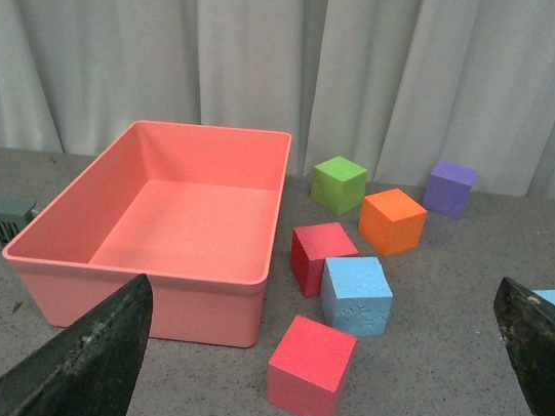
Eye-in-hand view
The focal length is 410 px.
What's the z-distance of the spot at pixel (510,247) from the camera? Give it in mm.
584 mm.
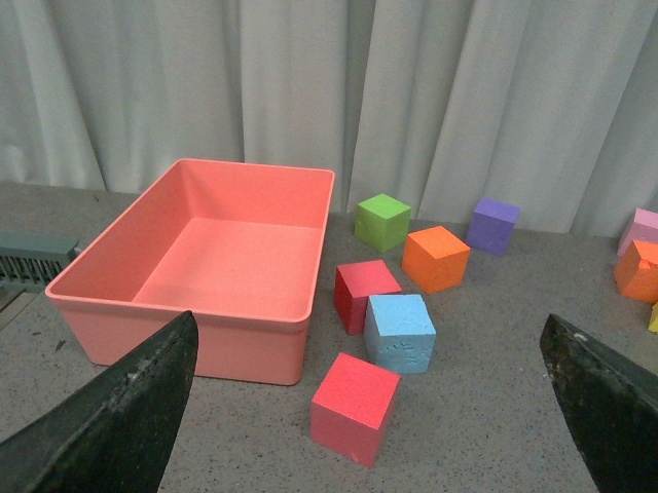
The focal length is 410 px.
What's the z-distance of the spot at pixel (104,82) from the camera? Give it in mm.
662 mm.
